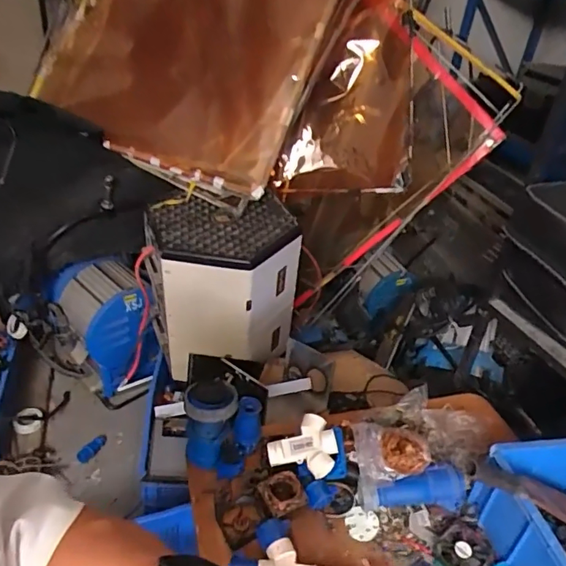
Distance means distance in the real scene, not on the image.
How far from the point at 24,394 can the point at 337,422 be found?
1.541 m

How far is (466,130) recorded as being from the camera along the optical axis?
173.1 centimetres

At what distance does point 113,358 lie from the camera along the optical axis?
2000 mm

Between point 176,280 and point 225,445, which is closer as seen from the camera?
point 225,445

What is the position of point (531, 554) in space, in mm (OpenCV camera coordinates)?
(419, 459, 823)

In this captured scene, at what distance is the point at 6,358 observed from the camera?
191.7 centimetres

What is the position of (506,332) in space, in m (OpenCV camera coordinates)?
(0.928, 0.207, 2.022)

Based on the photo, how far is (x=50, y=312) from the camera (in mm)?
1874

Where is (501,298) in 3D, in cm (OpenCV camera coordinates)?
(63.0, 4.3, 140.8)

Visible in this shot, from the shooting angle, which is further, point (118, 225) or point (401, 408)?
point (118, 225)

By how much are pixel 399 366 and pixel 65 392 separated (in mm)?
1457

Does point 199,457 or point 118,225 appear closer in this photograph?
point 199,457

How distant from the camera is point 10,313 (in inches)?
74.06

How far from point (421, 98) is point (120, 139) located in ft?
4.737

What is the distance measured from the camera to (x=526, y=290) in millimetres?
1289

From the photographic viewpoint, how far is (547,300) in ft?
3.973

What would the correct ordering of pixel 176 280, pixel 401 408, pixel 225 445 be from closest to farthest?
pixel 225 445 → pixel 401 408 → pixel 176 280

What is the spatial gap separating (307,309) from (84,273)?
952mm

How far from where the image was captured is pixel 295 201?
6.272 feet

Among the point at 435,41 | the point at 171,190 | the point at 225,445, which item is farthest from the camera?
the point at 435,41

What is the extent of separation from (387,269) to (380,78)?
971 mm

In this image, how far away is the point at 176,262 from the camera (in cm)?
145.2

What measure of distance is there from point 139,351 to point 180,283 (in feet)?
2.008
